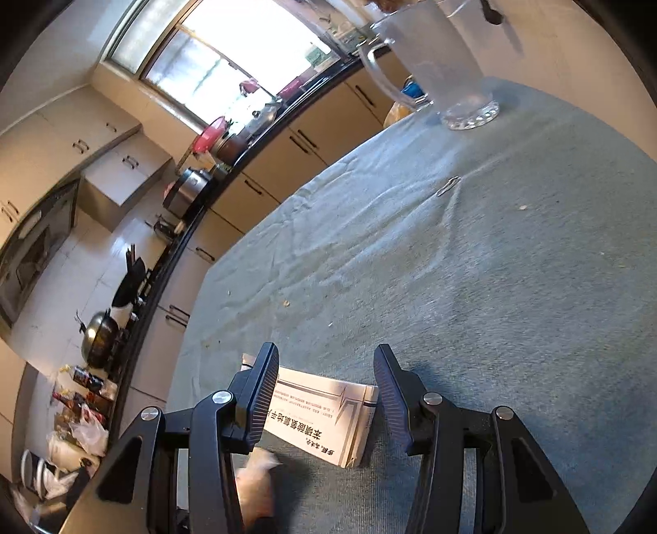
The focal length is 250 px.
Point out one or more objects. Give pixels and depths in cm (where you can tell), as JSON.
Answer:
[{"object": "clear glass jug", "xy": [443, 65]}, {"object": "paper clip", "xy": [449, 185], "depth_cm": 18.4}, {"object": "box", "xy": [324, 410], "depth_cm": 14.0}]

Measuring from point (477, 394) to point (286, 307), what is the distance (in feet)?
0.635

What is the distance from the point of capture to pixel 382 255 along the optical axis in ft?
0.647

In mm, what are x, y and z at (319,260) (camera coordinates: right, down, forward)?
(-5, -24, 257)

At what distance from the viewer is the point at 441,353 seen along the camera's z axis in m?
0.126

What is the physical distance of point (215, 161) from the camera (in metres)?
1.292

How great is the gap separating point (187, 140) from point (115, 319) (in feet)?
4.683

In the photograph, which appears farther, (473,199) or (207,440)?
(473,199)

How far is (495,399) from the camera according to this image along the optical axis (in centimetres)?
9.1

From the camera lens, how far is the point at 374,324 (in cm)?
16.8

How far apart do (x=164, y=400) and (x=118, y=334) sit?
1.431 feet

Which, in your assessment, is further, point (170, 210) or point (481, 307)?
point (170, 210)

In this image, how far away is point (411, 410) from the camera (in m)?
0.071

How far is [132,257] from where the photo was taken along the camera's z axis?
36.93 inches

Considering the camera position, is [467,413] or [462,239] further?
[462,239]

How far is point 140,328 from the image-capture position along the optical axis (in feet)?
2.751

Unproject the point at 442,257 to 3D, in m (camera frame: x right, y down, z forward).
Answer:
(0.080, -0.017, 0.157)

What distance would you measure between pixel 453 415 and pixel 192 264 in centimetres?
136.1
